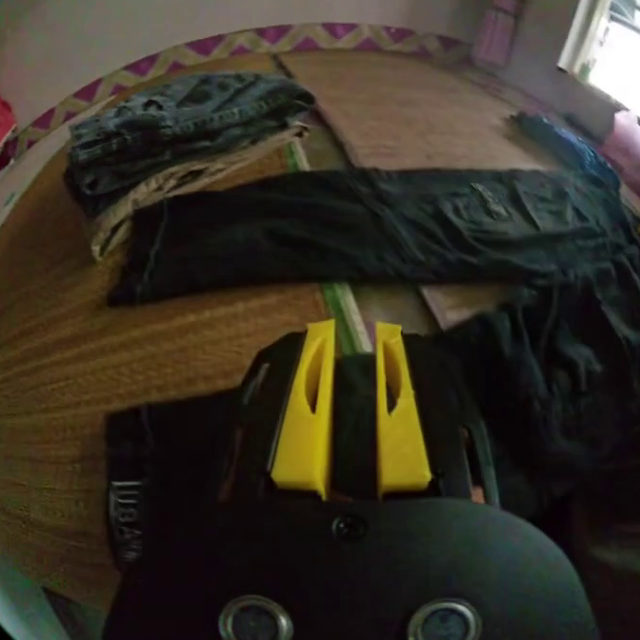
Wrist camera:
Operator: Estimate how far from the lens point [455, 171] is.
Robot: The camera is separated from point [455, 171] by 38.6cm.
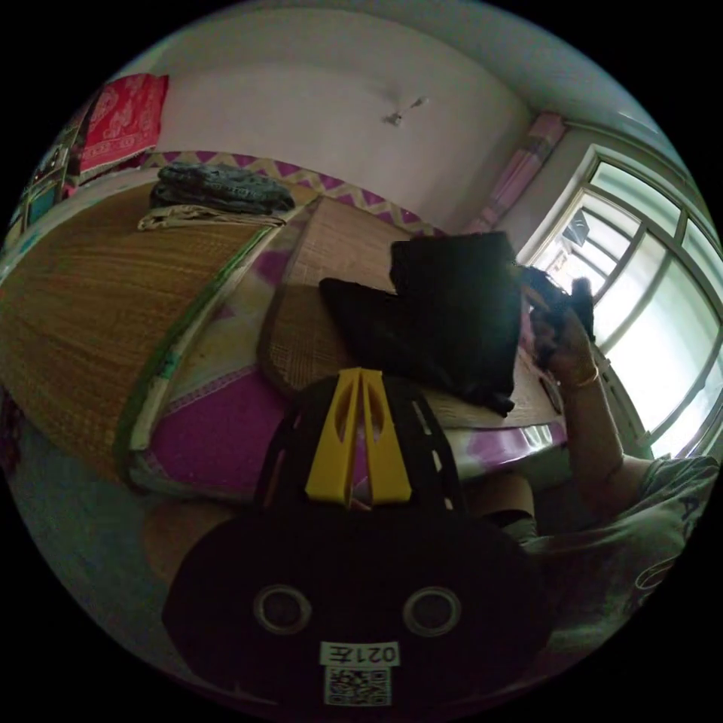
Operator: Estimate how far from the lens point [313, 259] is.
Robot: The camera is separated from point [313, 259] by 45.3cm.
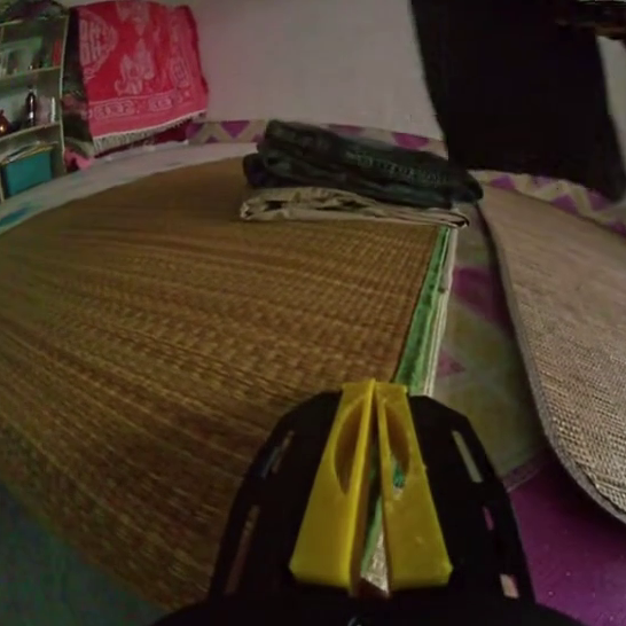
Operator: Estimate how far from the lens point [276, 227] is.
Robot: The camera is separated from point [276, 227] by 48.2cm.
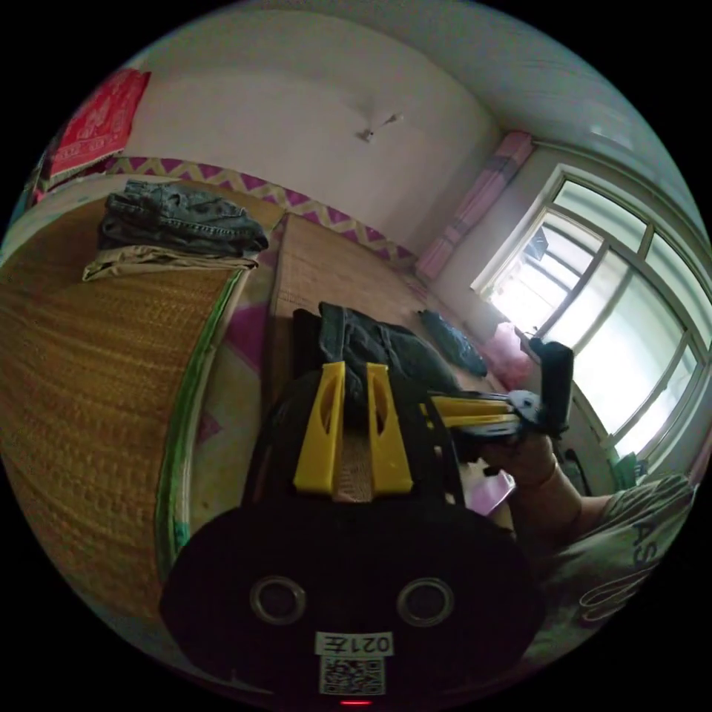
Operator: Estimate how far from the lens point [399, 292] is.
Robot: The camera is separated from point [399, 292] by 108.0cm.
